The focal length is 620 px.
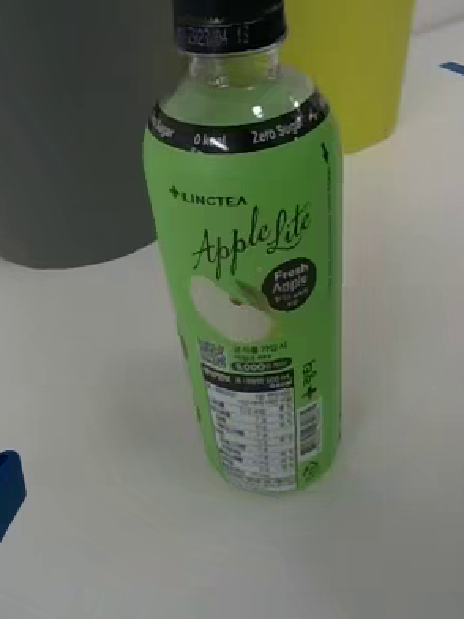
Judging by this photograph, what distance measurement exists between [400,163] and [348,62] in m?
0.088

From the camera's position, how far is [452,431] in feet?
0.905

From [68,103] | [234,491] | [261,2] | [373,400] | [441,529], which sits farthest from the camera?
[68,103]

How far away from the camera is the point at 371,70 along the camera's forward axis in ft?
1.491

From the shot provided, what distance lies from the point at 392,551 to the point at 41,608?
0.135 m

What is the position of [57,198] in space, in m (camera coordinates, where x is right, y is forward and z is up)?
(-0.106, 0.379, 0.068)

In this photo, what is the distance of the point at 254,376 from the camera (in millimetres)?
217

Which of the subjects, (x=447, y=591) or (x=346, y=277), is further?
(x=346, y=277)

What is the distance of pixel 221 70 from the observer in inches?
6.47

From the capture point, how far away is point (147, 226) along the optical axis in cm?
41.7

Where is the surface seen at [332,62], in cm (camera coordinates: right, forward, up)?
(7.2, 43.6, 17.8)

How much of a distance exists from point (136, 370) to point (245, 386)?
5.05 inches

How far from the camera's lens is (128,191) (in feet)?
1.289

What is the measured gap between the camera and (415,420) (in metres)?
0.285

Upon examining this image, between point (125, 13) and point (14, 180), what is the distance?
0.383ft

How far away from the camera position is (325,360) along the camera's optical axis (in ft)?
0.736

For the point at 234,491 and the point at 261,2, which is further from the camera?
the point at 234,491

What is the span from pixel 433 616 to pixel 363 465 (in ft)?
0.223

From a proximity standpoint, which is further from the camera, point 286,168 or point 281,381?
point 281,381

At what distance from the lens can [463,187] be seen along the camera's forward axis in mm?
439

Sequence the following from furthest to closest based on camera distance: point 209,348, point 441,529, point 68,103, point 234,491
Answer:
point 68,103 → point 234,491 → point 441,529 → point 209,348

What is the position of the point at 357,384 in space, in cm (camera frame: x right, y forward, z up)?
(6.3, 30.8, -3.7)

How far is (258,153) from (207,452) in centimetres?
15.1
